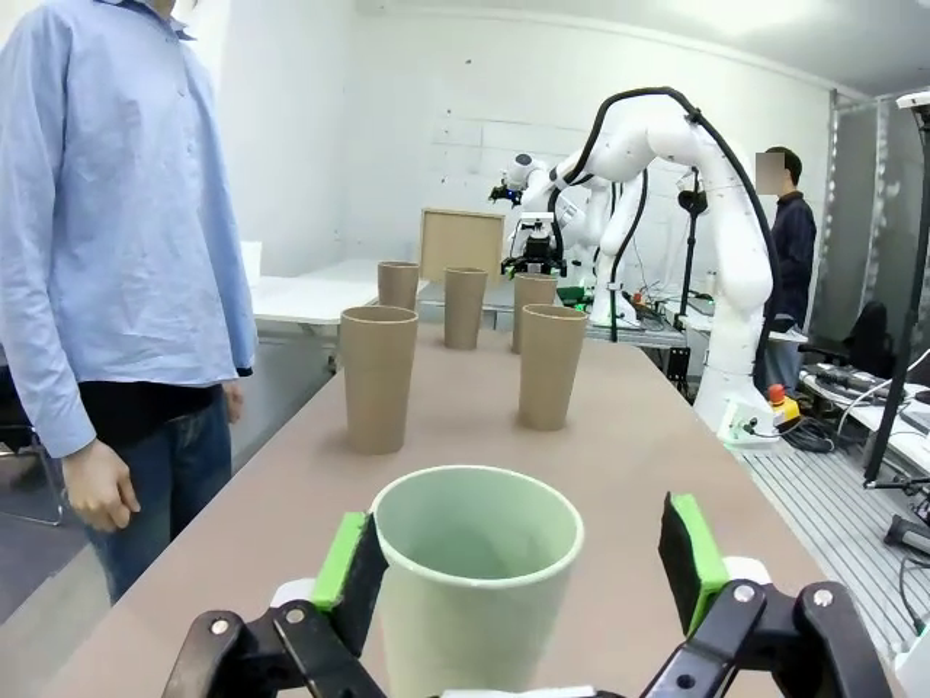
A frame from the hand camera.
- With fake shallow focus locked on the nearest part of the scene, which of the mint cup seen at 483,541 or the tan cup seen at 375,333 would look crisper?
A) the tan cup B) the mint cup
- B)
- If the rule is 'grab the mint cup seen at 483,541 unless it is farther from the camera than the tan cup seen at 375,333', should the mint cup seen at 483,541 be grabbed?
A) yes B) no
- A)
